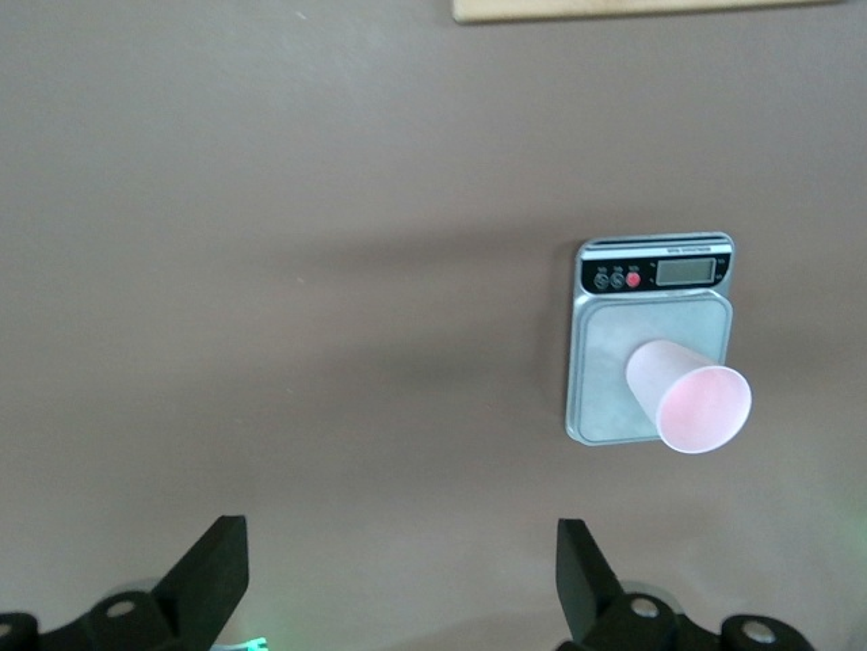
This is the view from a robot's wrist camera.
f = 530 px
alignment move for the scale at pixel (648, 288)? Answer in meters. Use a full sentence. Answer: Move 0.199 meters to the right and 0.074 meters up to align with the scale.
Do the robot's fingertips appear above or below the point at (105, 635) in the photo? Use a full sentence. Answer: In the photo, the robot's fingertips are above the point at (105, 635).
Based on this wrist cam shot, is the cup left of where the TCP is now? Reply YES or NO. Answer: NO
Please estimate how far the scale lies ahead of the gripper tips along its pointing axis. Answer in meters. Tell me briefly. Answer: Approximately 0.314 meters.
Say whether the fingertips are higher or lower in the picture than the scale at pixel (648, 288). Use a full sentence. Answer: The fingertips are lower in the picture.
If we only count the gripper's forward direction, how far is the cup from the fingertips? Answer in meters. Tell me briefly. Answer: Approx. 0.246 meters.
